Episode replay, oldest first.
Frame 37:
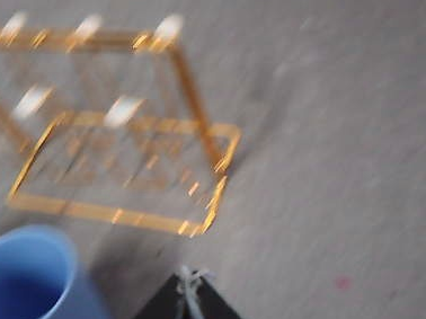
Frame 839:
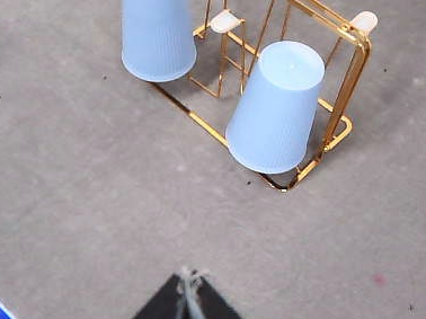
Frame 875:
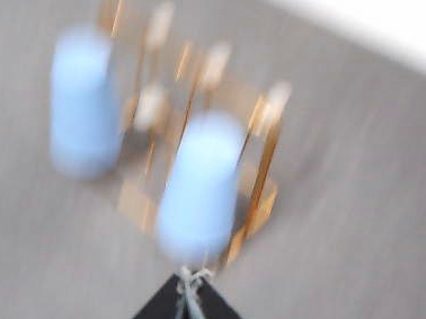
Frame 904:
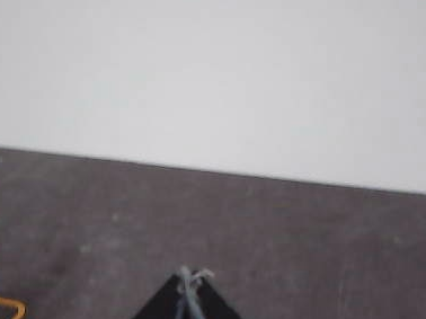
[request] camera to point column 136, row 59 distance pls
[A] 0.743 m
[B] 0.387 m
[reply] A
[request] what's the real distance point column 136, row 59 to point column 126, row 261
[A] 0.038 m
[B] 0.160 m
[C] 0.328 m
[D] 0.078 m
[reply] C
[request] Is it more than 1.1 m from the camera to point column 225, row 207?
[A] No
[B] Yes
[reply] A
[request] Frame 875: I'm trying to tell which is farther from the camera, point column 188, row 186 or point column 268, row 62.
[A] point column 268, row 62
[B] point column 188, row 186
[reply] A
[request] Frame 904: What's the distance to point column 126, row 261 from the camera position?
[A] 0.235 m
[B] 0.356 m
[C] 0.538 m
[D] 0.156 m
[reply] C
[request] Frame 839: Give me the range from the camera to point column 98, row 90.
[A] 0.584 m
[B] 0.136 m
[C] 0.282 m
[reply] A
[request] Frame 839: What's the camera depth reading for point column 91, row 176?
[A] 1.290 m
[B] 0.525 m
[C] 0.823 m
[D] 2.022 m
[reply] B
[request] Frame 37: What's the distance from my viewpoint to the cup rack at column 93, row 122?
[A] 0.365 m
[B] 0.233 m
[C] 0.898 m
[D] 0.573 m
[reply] D
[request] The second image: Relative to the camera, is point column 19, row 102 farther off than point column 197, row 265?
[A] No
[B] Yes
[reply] B
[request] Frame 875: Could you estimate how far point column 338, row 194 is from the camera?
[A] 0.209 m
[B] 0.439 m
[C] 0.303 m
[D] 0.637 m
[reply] D
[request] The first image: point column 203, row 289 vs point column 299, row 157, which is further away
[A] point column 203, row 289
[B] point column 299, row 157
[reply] B
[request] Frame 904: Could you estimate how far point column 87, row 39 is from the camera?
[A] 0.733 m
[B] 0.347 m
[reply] A
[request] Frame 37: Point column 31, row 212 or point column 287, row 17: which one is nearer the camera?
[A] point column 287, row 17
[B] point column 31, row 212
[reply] B
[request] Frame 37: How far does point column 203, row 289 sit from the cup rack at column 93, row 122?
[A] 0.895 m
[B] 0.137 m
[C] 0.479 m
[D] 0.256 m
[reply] C
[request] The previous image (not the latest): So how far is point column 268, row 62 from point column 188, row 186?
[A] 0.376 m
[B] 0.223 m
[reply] A
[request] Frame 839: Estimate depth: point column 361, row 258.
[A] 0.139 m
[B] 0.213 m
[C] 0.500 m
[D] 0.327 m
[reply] C
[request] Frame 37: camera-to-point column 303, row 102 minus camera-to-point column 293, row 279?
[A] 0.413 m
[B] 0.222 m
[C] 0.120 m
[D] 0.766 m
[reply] C
